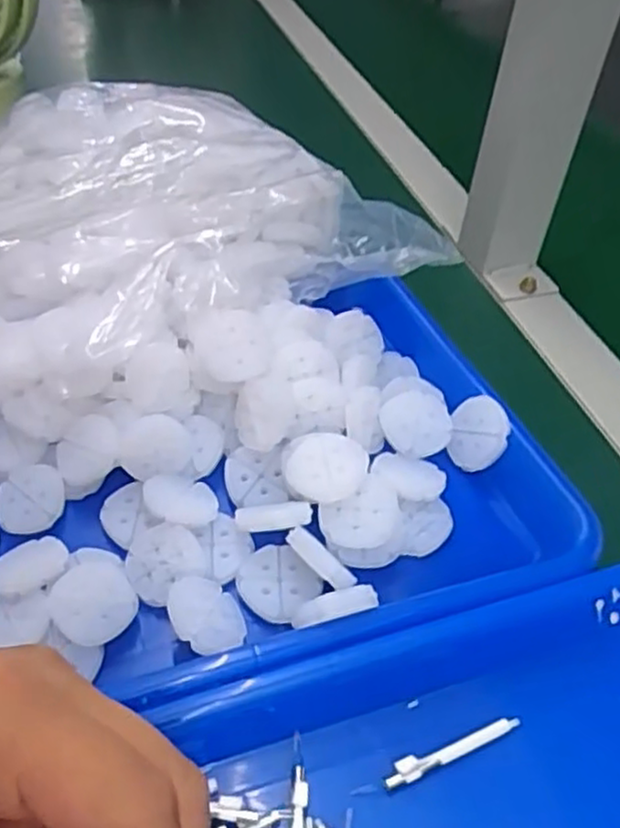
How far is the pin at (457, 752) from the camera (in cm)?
27.7
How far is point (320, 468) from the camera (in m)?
0.338
